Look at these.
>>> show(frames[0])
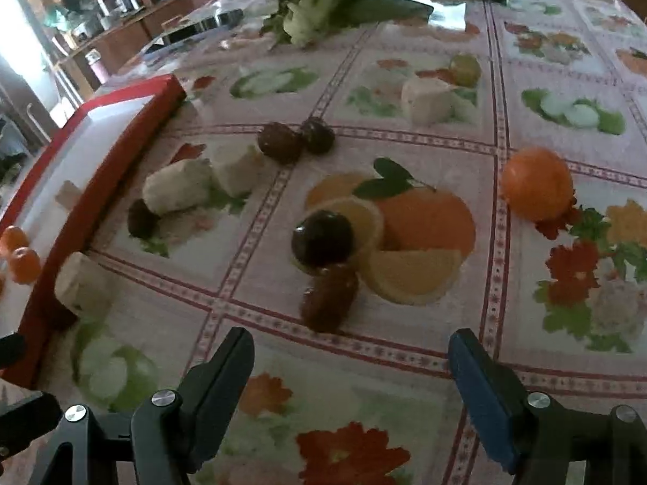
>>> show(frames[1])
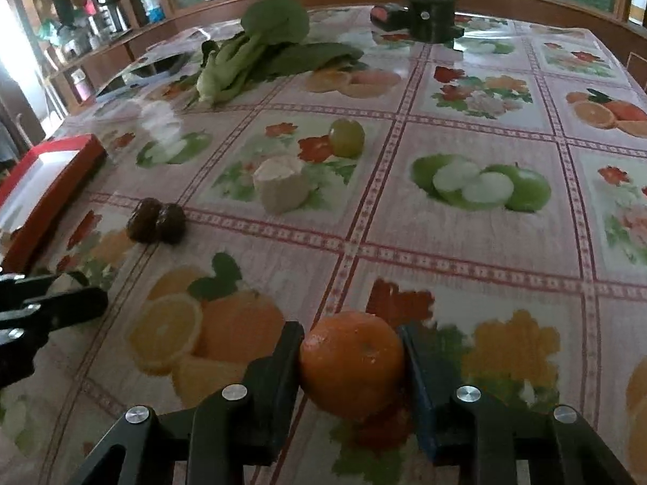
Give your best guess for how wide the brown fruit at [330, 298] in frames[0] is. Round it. Approximately 0.02 m.
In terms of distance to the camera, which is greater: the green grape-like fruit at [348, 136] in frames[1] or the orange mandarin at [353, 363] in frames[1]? The green grape-like fruit.
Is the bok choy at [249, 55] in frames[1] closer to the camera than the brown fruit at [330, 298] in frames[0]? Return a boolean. False
